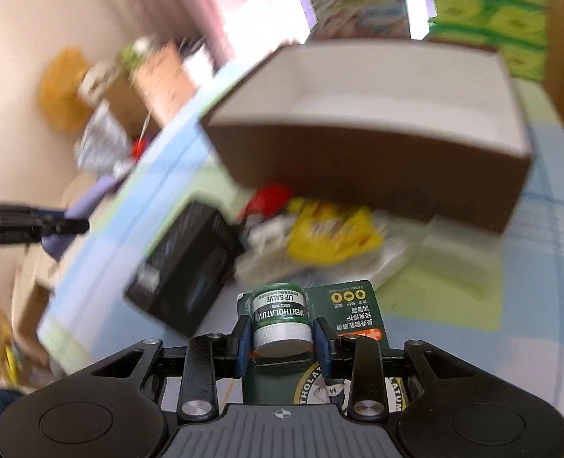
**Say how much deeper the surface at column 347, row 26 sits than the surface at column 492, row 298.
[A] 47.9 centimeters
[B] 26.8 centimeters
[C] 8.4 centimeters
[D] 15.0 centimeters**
B

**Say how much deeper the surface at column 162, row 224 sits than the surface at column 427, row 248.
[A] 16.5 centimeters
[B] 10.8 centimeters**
A

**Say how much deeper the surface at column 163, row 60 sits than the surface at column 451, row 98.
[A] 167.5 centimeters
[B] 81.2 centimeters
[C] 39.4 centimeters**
B

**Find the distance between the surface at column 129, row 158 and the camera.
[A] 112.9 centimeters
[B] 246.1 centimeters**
A

